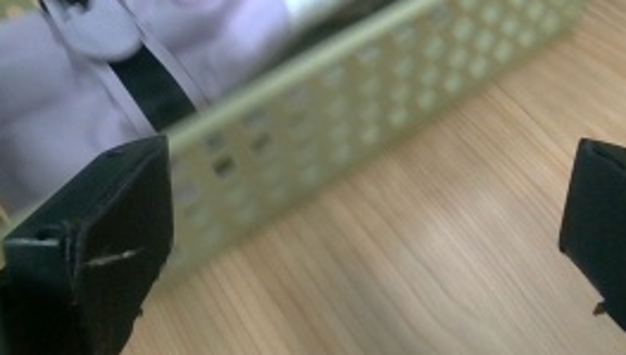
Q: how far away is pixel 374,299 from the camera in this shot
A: about 19.8cm
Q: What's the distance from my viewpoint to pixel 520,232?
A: about 20.5cm
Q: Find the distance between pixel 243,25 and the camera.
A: about 19.0cm
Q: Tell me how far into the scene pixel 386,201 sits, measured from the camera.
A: about 21.9cm
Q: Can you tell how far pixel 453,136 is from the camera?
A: about 23.2cm
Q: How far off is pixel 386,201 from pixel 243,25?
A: about 9.2cm
